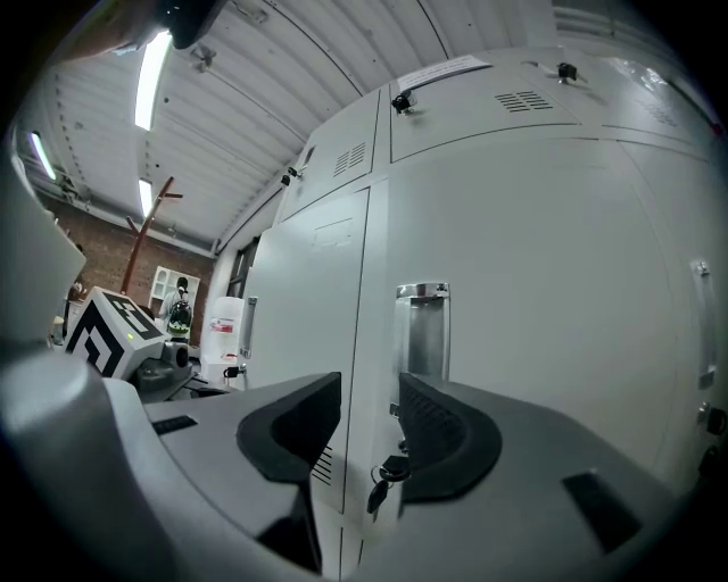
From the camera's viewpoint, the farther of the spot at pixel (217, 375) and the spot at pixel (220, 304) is the spot at pixel (220, 304).
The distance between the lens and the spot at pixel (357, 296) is 175 millimeters.
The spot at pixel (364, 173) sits 228 millimeters from the camera.
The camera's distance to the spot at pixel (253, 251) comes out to 2727 millimeters.
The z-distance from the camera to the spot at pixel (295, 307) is 221 millimeters.
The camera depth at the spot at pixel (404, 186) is 178 millimeters.
